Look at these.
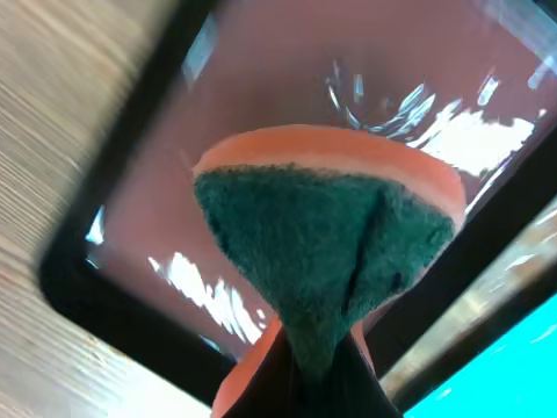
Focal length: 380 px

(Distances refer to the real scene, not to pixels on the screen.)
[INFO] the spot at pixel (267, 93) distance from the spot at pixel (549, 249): 0.181 m
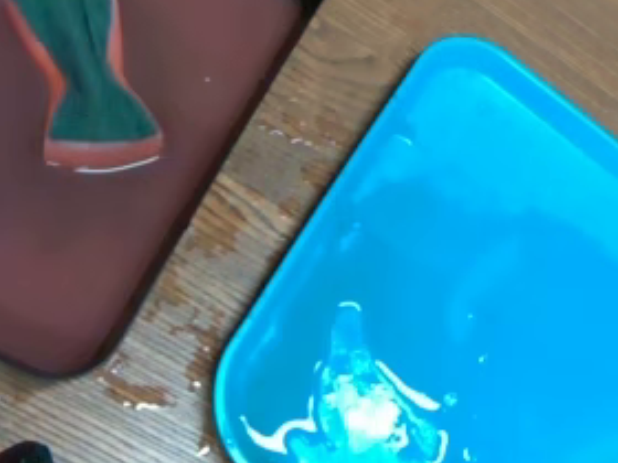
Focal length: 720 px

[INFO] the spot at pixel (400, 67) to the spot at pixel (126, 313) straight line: 0.220 m
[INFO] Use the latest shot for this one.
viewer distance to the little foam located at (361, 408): 0.363 m
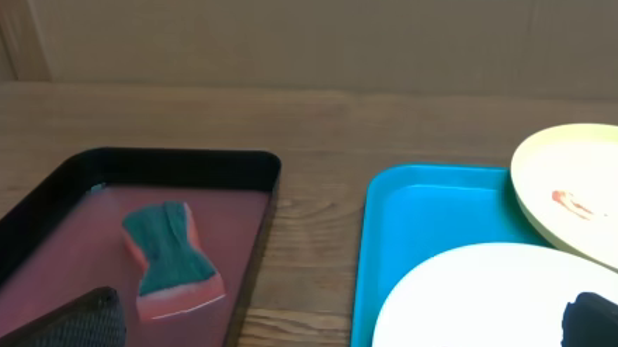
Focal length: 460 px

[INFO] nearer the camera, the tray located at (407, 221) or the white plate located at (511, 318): the white plate
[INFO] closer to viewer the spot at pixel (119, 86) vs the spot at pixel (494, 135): the spot at pixel (494, 135)
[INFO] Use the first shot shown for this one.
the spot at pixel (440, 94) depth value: 0.186 m
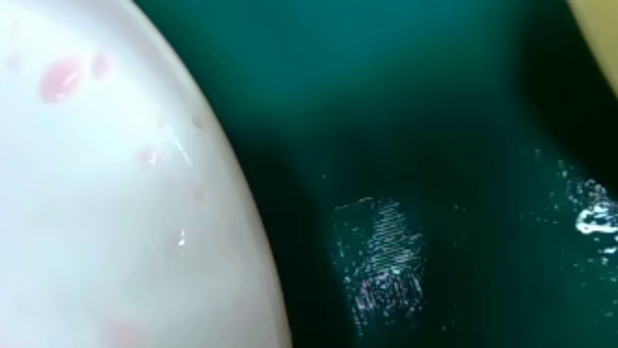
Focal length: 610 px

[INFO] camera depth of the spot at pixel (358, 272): 0.098 m
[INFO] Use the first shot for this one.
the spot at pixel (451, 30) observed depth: 0.176 m
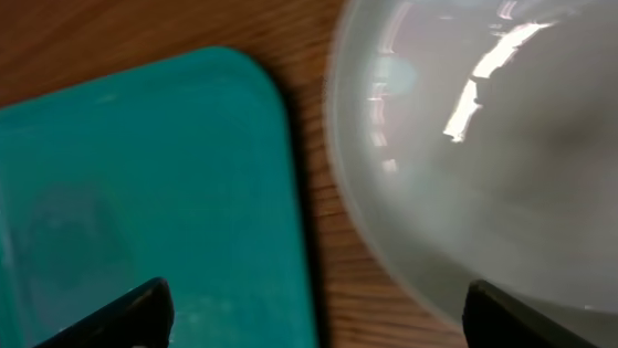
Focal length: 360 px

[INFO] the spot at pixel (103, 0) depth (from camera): 0.254 m
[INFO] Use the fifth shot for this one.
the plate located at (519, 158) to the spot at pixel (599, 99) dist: 0.033 m
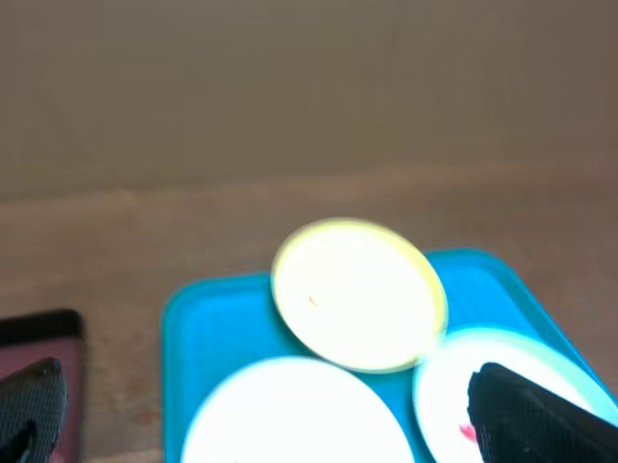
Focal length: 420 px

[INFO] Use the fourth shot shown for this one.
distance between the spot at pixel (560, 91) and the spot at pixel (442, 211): 0.025 m
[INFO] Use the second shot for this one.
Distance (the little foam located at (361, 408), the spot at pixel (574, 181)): 0.210 m
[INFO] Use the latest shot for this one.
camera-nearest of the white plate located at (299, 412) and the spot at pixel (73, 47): the white plate located at (299, 412)
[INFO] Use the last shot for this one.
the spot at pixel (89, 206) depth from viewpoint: 0.554 m
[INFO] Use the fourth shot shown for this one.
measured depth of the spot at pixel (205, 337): 0.102 m
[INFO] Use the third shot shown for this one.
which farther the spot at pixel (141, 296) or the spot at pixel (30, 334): the spot at pixel (141, 296)
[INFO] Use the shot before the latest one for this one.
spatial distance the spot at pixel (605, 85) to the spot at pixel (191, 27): 0.209 m
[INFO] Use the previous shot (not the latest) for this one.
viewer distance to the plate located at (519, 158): 0.140 m
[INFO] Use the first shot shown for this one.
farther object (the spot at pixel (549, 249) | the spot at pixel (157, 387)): the spot at pixel (157, 387)
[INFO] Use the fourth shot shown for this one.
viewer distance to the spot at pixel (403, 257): 0.097 m
